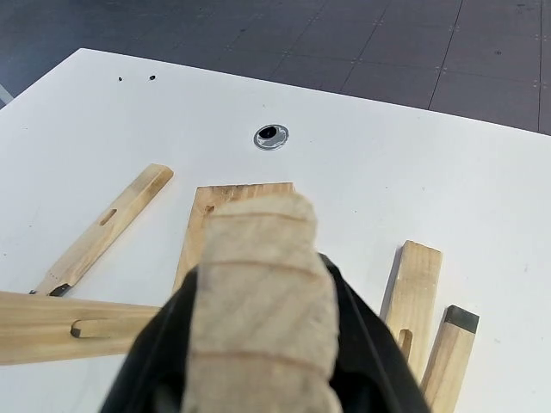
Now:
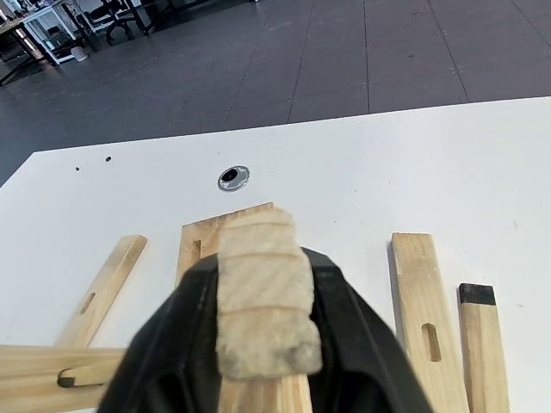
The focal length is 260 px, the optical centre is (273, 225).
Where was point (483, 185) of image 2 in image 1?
[514, 223]
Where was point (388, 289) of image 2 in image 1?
[383, 291]
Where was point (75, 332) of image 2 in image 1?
[93, 238]
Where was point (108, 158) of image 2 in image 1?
[153, 77]
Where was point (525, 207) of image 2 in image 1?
[544, 258]
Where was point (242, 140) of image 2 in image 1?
[290, 99]
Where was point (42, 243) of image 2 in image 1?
[75, 145]
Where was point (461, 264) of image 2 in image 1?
[459, 290]
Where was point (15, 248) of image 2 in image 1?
[49, 141]
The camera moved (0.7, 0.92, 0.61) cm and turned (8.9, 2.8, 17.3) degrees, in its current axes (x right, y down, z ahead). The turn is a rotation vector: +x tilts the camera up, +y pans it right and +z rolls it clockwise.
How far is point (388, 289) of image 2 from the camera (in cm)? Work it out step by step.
Match in image 1: (383, 291)
Lens distortion: small
Without the rotation = (383, 291) rotated by (-8.9, -2.8, -17.3) degrees = (394, 298)
Disparity in y = 298 - 289 = 9 px, too small to triangulate
Depth by eye ≈ 21.9 cm
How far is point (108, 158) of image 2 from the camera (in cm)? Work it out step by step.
Match in image 1: (153, 77)
Lens distortion: small
Without the rotation = (153, 77) rotated by (-8.9, -2.8, -17.3) degrees = (114, 164)
Disparity in x = 114 - 108 = 6 px, too small to triangulate
Depth by eye ≈ 48.9 cm
